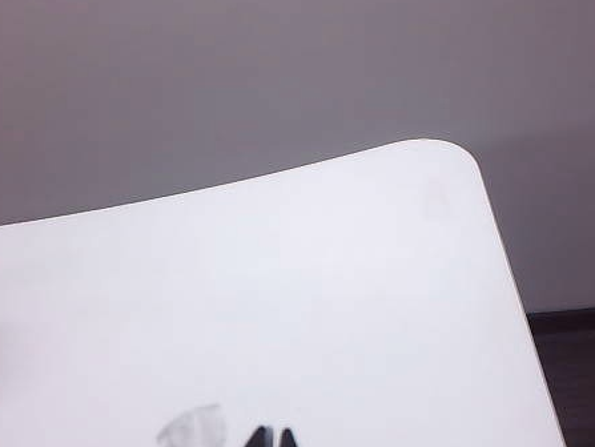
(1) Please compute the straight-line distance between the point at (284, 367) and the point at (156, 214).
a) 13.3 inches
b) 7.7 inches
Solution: b)
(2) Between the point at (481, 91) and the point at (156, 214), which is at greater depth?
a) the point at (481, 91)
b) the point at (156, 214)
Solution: a)
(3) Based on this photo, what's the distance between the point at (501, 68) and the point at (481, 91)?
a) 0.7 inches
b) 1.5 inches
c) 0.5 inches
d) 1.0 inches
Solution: b)
